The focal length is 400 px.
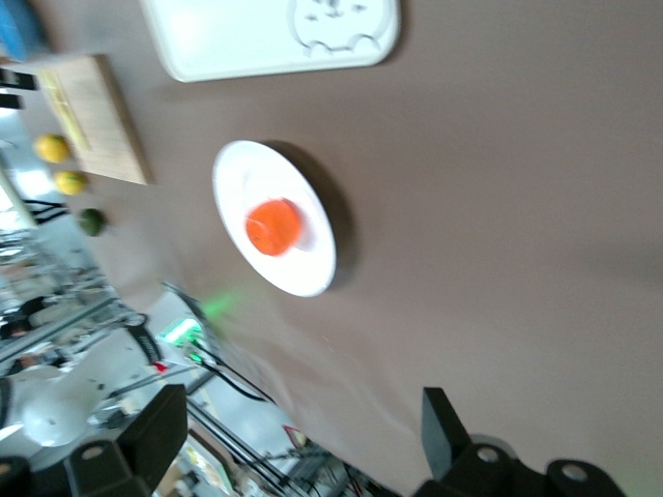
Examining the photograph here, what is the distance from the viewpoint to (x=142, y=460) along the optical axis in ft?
0.379

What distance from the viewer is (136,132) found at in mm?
739

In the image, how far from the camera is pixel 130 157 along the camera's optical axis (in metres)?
0.781

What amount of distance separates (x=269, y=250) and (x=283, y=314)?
220 millimetres

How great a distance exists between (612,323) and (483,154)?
0.176 meters

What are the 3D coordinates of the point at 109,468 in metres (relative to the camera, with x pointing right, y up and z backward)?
(-0.056, -0.055, -0.099)

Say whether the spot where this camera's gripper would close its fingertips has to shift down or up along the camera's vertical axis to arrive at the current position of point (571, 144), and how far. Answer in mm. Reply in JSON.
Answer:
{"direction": "up", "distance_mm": 136}

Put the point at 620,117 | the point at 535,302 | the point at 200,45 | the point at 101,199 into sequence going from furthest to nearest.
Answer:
the point at 101,199 > the point at 200,45 > the point at 535,302 > the point at 620,117

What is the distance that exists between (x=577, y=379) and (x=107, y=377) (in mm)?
878

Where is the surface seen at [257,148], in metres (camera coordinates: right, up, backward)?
(-0.090, 0.120, -0.471)

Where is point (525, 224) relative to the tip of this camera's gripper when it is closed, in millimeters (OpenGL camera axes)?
(172, 82, -173)

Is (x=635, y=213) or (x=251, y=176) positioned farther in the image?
(x=251, y=176)

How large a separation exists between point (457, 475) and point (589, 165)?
26.9 cm

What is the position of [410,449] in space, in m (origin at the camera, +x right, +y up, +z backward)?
(0.123, -0.320, -0.638)

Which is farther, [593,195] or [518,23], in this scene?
[593,195]

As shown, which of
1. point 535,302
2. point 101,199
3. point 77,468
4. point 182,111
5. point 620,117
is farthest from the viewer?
point 101,199

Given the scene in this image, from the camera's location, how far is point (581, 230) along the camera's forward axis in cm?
30.9

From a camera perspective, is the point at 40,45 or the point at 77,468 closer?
the point at 77,468

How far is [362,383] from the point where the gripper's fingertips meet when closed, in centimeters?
50.2

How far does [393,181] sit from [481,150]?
0.099 metres

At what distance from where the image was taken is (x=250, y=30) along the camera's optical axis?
0.430 metres

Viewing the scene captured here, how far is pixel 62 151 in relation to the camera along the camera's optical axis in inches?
39.93

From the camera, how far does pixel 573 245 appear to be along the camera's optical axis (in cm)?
31.9

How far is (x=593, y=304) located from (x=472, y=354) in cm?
15.1

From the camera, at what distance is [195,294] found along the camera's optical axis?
37.27 inches

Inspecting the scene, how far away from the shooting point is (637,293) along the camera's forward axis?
0.998ft

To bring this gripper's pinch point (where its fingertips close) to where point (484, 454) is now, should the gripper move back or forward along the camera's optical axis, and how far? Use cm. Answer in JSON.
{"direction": "back", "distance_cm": 6.0}
